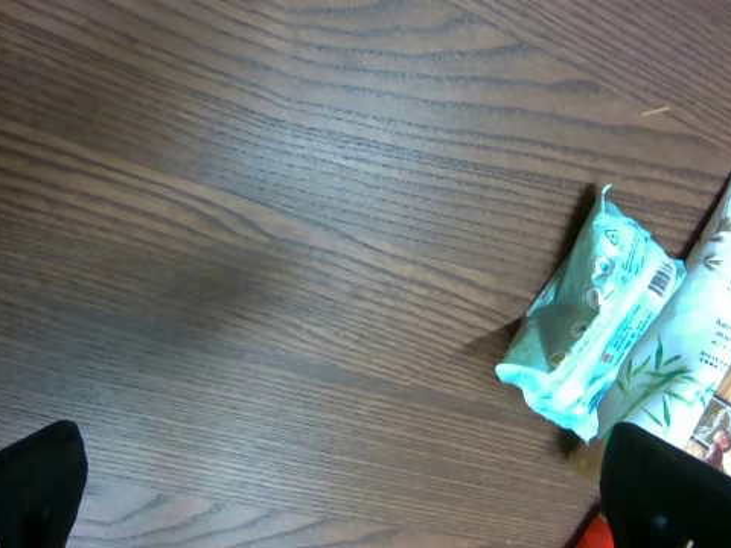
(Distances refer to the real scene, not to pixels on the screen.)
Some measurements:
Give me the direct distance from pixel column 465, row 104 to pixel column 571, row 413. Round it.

0.18 m

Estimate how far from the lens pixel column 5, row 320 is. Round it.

0.22 m

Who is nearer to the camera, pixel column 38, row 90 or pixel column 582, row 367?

pixel column 38, row 90

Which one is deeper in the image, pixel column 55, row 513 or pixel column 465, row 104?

pixel column 465, row 104

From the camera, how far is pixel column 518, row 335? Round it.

0.29 m

